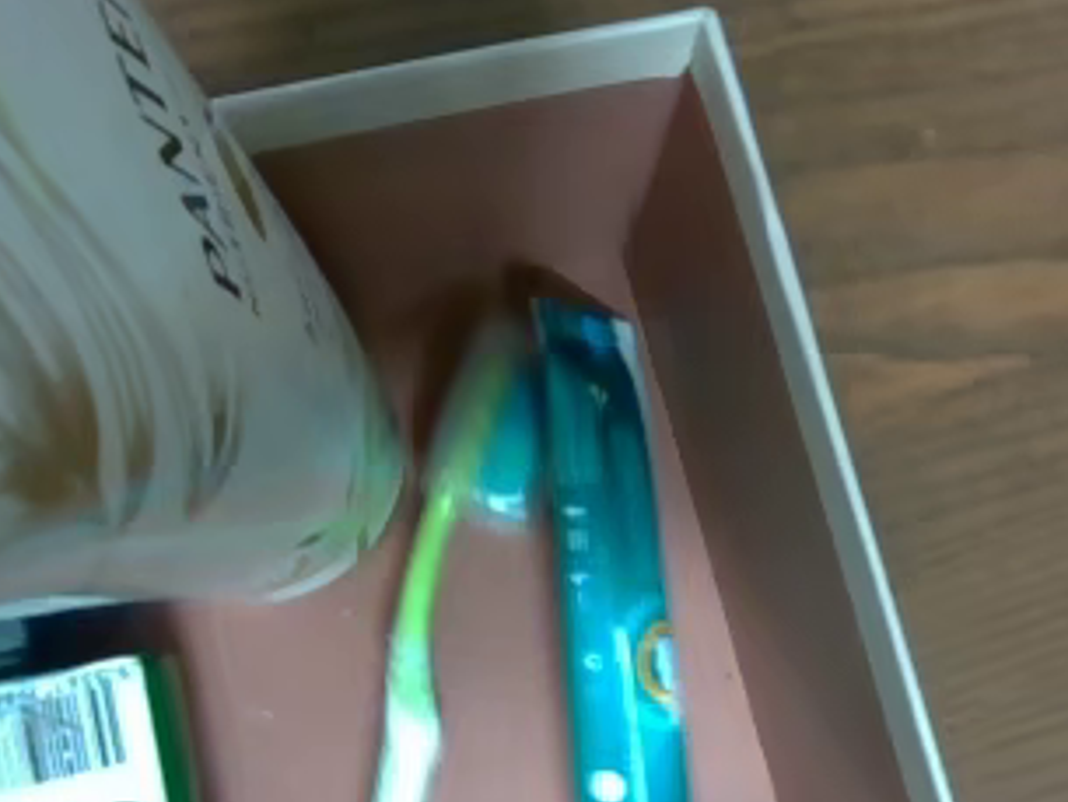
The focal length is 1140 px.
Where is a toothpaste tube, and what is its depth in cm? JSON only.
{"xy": [632, 782], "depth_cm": 20.4}
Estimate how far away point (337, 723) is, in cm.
21.9
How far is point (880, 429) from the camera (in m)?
0.24
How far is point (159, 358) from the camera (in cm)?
8.3
